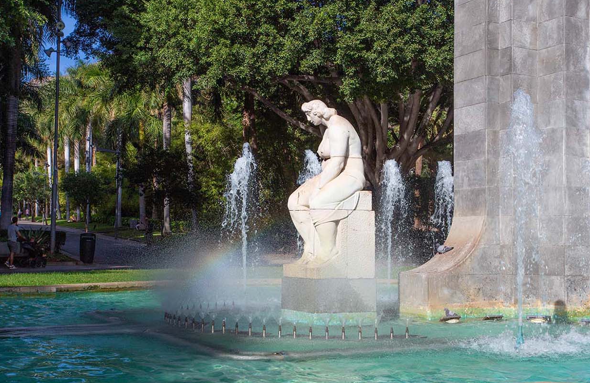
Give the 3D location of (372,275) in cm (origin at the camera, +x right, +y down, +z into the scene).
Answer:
(113, 123, 1045)

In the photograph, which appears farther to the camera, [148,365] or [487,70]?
[487,70]

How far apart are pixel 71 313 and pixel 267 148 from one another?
86.7 ft

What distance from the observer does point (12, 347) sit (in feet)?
26.8

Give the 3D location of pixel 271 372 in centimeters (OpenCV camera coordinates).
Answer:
(-23, 175, 689)

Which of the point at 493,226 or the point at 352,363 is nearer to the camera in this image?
the point at 352,363

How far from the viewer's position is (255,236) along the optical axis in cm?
3345

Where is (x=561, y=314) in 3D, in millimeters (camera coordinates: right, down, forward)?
(4407, 2036, 11853)

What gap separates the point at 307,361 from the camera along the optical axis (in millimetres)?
7466

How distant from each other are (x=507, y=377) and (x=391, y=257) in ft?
71.5

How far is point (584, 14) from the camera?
12533mm

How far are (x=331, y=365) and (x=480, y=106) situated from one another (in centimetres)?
666

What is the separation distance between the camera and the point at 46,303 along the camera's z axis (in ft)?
43.0

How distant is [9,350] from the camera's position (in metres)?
8.00

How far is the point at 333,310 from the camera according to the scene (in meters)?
10.1

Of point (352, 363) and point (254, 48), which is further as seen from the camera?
point (254, 48)

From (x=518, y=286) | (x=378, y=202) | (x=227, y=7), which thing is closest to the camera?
(x=518, y=286)

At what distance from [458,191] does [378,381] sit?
683 centimetres

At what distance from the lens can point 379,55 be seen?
896 inches

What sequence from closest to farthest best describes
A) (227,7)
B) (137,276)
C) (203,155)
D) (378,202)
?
(137,276)
(227,7)
(378,202)
(203,155)

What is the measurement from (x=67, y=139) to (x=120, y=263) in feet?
180

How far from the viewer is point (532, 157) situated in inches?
485

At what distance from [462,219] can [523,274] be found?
1412mm
